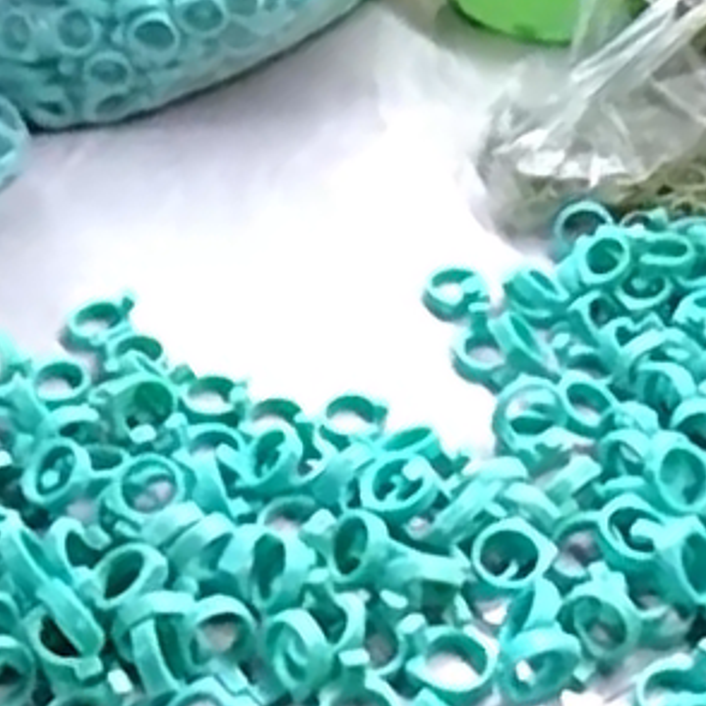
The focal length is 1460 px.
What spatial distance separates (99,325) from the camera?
2.144 feet

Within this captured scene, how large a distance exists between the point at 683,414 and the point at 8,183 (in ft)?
1.196

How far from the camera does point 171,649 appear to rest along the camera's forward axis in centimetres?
50.7

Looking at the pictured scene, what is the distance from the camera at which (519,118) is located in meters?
0.720

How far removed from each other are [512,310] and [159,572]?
0.211m

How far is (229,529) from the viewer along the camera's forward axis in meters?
0.526

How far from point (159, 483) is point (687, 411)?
208mm

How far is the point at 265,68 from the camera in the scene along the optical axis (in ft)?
2.691

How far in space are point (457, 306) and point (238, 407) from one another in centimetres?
11.6

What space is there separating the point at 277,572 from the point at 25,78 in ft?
1.187

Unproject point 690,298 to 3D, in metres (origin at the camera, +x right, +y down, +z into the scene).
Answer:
(0.142, -0.023, 0.626)

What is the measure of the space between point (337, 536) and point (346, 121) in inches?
12.55

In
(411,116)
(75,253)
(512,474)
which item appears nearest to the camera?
(512,474)

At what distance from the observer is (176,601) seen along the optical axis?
0.508m

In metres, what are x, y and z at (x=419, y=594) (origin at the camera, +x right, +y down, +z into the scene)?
(0.023, 0.084, 0.523)

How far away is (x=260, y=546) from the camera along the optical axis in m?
0.529

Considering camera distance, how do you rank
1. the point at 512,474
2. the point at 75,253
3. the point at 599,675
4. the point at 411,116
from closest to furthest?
1. the point at 599,675
2. the point at 512,474
3. the point at 75,253
4. the point at 411,116

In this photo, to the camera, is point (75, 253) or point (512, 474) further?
point (75, 253)

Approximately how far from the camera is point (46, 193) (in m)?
0.750

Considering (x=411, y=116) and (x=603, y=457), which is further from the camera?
(x=411, y=116)

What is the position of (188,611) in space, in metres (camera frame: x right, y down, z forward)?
(-0.057, 0.088, 0.507)

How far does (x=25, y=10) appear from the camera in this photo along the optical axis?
2.463 feet
